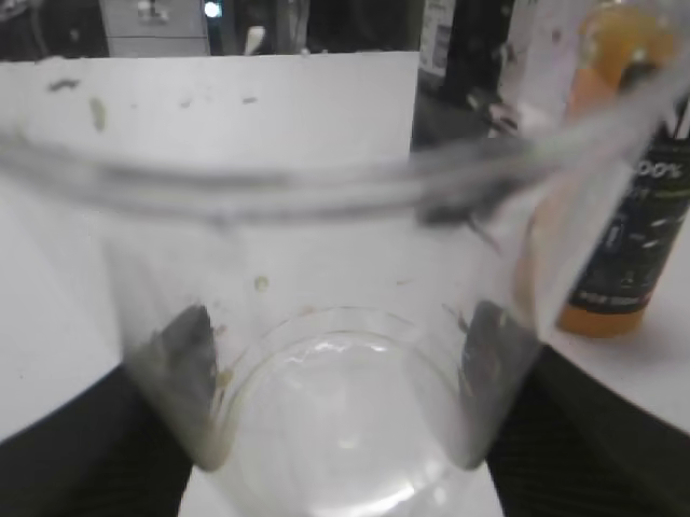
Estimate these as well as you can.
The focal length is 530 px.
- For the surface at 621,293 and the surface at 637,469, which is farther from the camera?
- The surface at 621,293
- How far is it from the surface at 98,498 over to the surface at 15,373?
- Approx. 19.5 cm
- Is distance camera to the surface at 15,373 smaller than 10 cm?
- Nope
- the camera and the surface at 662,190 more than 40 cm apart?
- Nope
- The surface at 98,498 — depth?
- Approx. 6.1 cm
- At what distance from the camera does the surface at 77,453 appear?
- Approx. 6.5 cm
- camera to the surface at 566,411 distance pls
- Approx. 7.9 cm
